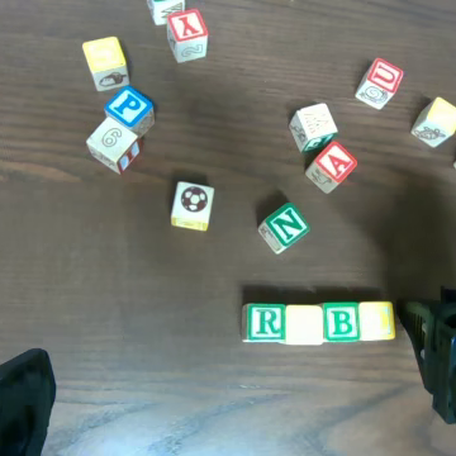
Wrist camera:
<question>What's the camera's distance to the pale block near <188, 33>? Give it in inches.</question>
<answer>About 14.4 in</answer>
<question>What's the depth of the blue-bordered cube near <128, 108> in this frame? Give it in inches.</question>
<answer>About 13.4 in</answer>
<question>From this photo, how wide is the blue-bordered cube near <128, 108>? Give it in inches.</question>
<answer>About 1.5 in</answer>
